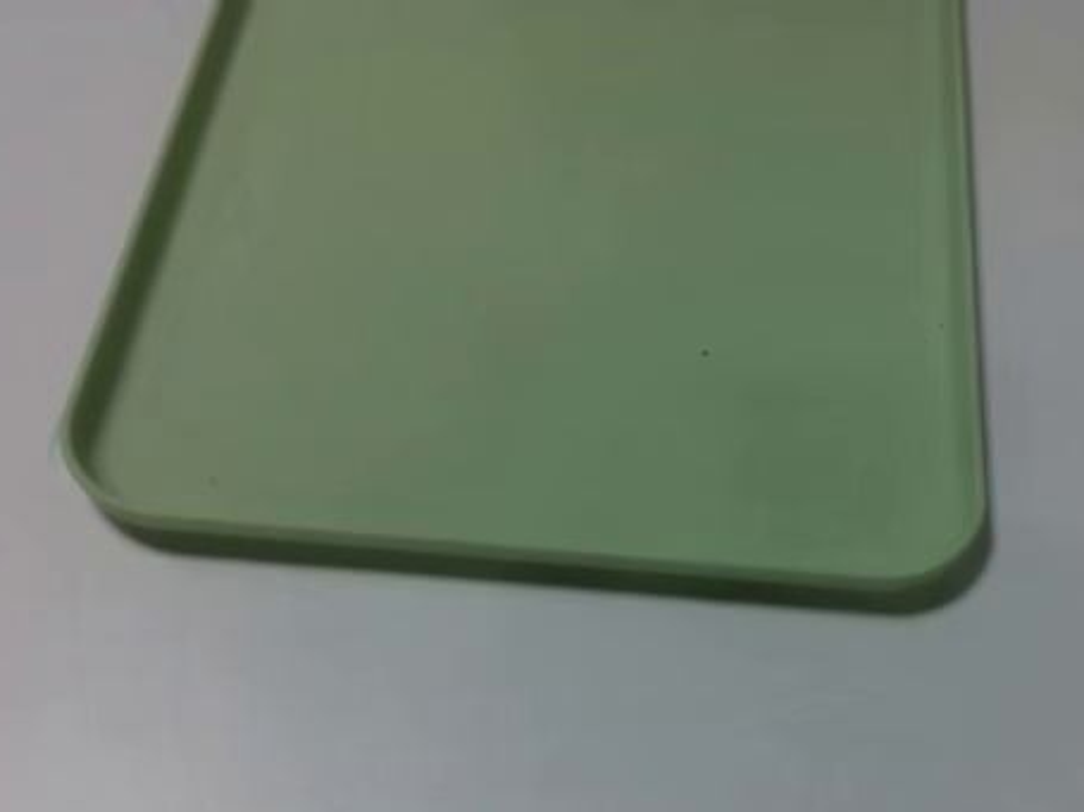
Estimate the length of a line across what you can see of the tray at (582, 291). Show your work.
True size ≈ 25.5 cm
Edges: (108, 303), (973, 303)
Size in pixels = 973 - 108 = 865 px
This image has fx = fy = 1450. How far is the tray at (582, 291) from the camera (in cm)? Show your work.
Distance = focal length * true size / size in pixels = 1450 * 25.5 / 865 = 42.7 cm
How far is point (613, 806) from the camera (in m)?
0.36
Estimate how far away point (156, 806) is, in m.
0.35
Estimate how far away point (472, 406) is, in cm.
41.7
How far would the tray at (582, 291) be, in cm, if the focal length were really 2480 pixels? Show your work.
Distance = focal length * true size / size in pixels = 2480 * 25.5 / 865 = 73.1 cm
